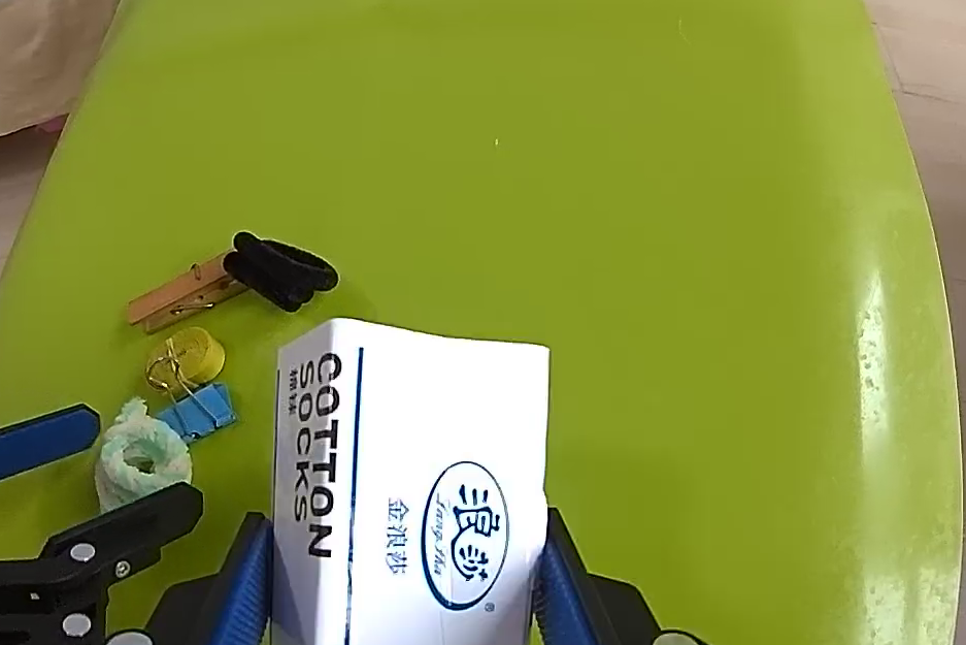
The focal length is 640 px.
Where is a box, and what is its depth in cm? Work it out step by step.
Pixel: (410, 441)
Opposite edges: (274, 519), (546, 523)
Span in pixels = √((546 − 274)² + (523 − 519)²) = 272 px
Real span ≈ 4.7 cm
Distance from the camera = focal length × real span / span in pixels = 640 × 4.7 / 272 = 11.1 cm
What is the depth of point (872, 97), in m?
0.188
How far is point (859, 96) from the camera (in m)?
0.189
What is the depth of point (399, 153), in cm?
24.0
